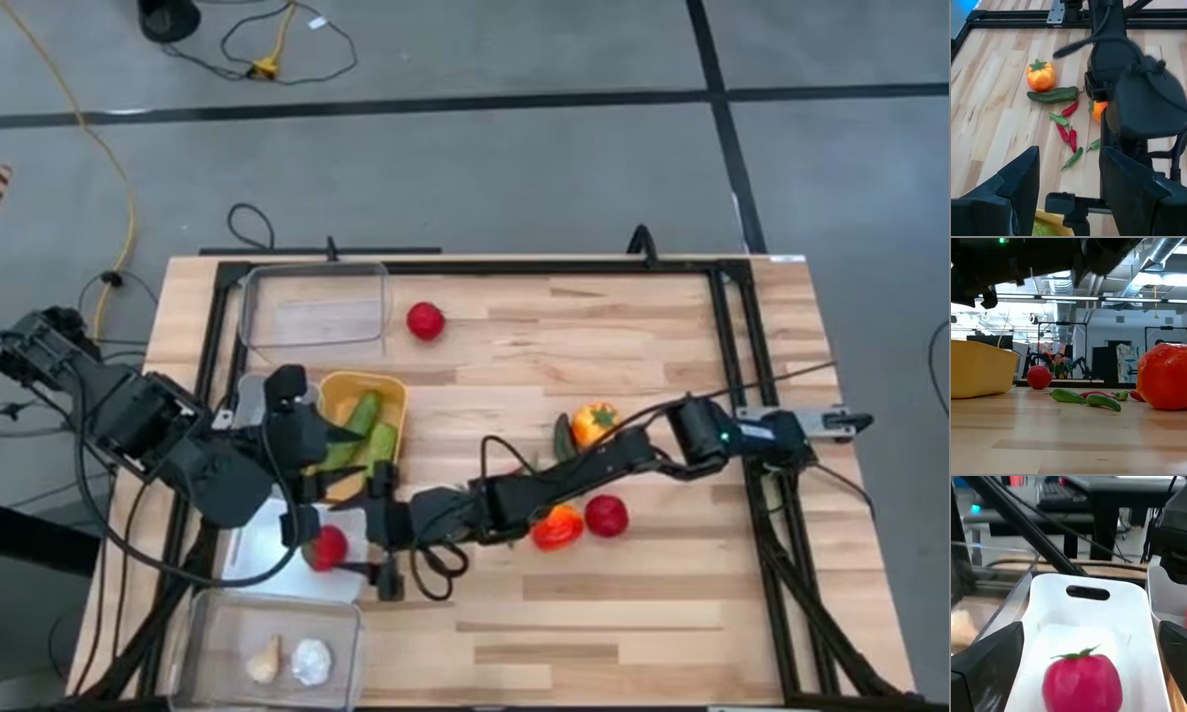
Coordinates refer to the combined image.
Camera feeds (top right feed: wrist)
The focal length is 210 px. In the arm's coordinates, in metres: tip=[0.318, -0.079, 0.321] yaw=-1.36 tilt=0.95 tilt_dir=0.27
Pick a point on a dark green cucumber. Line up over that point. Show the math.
Dark green cucumber: pixel (1052, 96)
Going straight down, the gripper lands at: (1072, 233)
Offset right in the picture ≈ -0.031 m
Offset up in the picture ≈ 0.294 m
Picture right, in the arm's axes = (cos(yaw), sin(yaw)) = (cos(-1.36), sin(-1.36)) = (0.209, -0.978)
Picture up, in the arm's axes = (-sin(yaw), cos(yaw)) = (0.978, 0.209)
Move = offset right · picture right + offset up · picture up = -0.031 · (0.209, -0.978) + 0.294 · (0.978, 0.209) = (0.281, 0.092) m
Target = tip + move = (0.318, -0.079) + (0.281, 0.092) = (0.599, 0.013) m
Distance to move = √(0.281² + 0.092²) = 0.296 m
Lined up before moving (within 0.02 m)? 0.296 ≥ 0.02, so no
